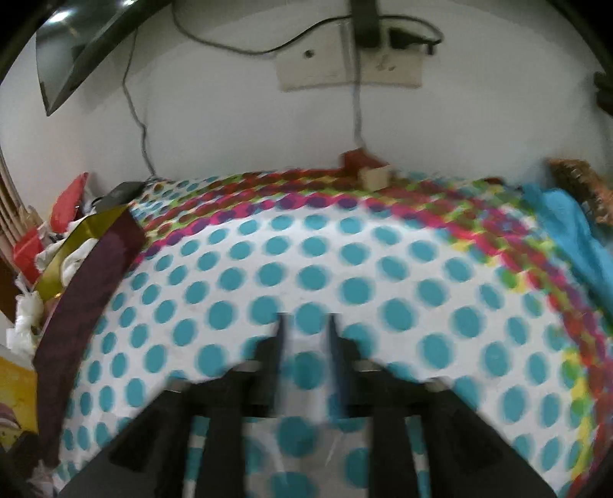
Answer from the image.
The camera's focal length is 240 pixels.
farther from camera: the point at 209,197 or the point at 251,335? The point at 209,197
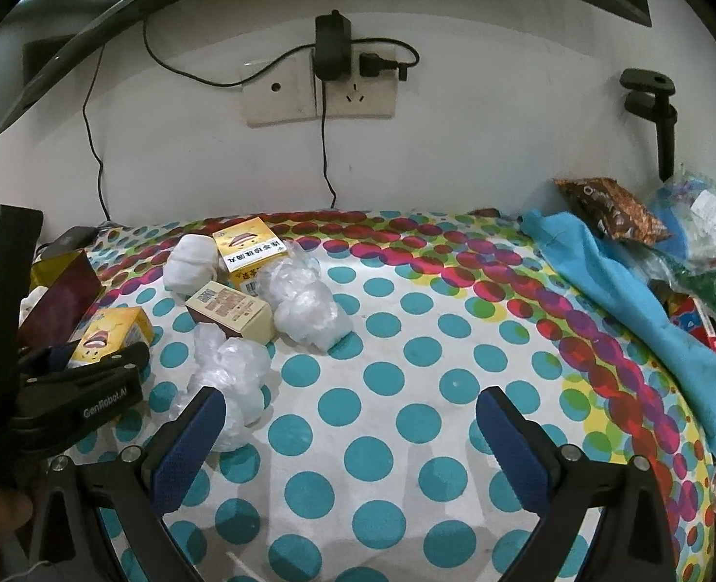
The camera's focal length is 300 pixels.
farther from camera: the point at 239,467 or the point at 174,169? The point at 174,169
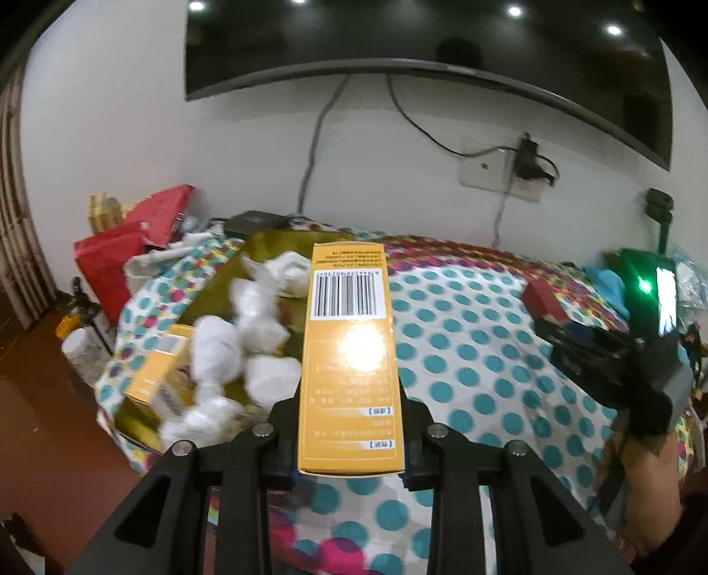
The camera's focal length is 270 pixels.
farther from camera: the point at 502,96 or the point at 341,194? The point at 341,194
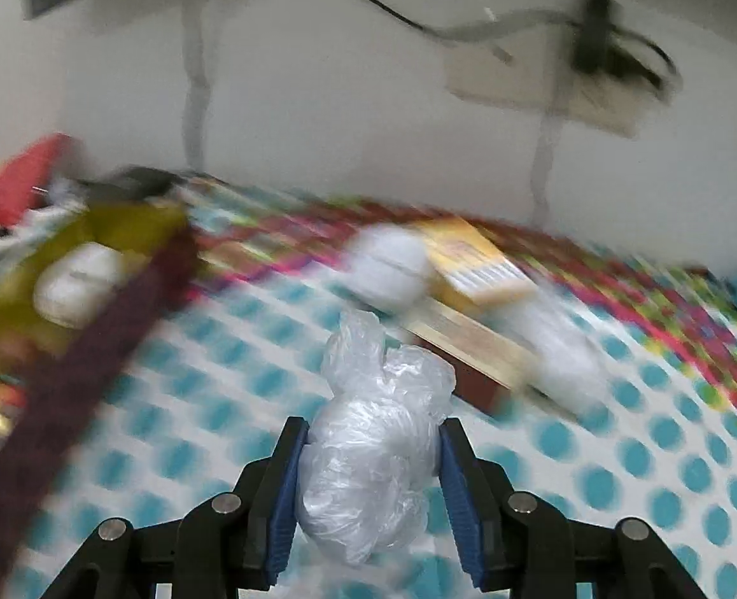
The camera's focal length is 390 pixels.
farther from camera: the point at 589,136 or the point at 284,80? The point at 284,80
